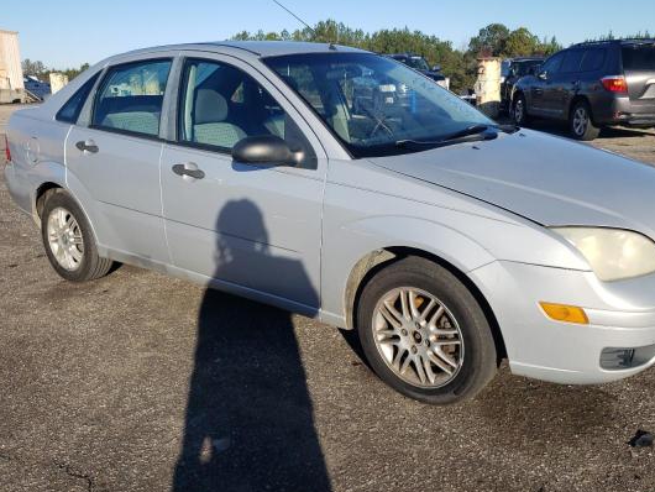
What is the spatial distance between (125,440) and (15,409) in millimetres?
693

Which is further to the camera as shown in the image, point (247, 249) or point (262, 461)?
point (247, 249)

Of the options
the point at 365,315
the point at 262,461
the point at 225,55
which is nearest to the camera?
the point at 262,461

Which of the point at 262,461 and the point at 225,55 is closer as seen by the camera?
the point at 262,461

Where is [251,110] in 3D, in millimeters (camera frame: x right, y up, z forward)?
(-440, 784, 3878)

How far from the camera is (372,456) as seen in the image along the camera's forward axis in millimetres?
2877

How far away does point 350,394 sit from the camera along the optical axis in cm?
339

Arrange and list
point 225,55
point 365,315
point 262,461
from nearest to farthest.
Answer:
point 262,461 < point 365,315 < point 225,55

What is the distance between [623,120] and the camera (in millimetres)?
10704

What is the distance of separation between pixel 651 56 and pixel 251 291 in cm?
947

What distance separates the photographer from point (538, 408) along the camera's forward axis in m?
3.19

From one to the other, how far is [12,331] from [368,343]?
2.36 m

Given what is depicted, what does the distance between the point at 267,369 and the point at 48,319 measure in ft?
5.59

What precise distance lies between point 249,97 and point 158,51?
95 centimetres

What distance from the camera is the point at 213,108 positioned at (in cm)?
404

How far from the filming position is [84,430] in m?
3.16

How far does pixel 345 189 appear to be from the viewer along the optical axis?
10.8 feet

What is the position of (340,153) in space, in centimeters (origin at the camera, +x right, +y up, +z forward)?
(7, 47, 339)

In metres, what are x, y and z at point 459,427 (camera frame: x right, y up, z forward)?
(0.60, -0.83, 3.07)

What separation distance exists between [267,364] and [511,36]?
5640cm

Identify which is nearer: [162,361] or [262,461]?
[262,461]

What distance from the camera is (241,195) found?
3.68 metres

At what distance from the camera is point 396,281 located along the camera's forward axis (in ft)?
10.4
